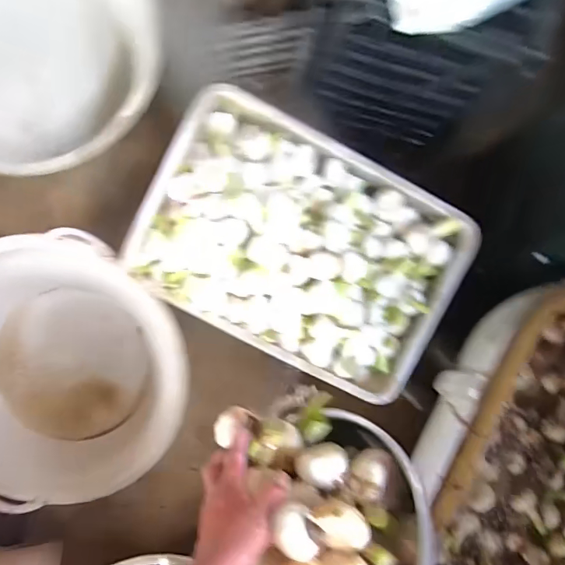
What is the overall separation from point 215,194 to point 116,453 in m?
0.588

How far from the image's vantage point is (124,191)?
1096 millimetres

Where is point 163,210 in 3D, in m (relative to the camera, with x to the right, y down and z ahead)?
(-0.212, -0.119, 0.799)

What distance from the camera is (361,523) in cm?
41.2

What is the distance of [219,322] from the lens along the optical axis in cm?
76.6

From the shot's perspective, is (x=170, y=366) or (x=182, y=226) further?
(x=170, y=366)

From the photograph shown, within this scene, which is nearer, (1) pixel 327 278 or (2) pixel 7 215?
(1) pixel 327 278

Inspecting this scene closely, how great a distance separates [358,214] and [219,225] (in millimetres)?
233

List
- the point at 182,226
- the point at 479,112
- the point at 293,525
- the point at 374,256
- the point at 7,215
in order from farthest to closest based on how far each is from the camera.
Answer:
1. the point at 7,215
2. the point at 479,112
3. the point at 374,256
4. the point at 182,226
5. the point at 293,525

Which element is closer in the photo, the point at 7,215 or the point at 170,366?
the point at 170,366

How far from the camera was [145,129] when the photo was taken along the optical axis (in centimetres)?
108.6

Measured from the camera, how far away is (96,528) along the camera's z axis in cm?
86.2

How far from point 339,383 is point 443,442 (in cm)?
19.0

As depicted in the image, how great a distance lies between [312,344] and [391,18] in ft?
1.548

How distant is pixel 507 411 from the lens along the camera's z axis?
2.882 ft

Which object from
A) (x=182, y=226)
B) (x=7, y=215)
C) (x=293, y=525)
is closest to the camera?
(x=293, y=525)

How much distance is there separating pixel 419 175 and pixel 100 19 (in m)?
0.738

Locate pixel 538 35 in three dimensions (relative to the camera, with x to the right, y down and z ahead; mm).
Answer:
(341, -324, 732)

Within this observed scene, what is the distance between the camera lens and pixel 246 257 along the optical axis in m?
0.743

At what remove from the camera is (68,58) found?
39.59 inches

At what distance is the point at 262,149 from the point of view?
0.797m

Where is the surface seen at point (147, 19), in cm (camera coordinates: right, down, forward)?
(-29.5, -54.3, 103.6)

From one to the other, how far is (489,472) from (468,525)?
0.365ft
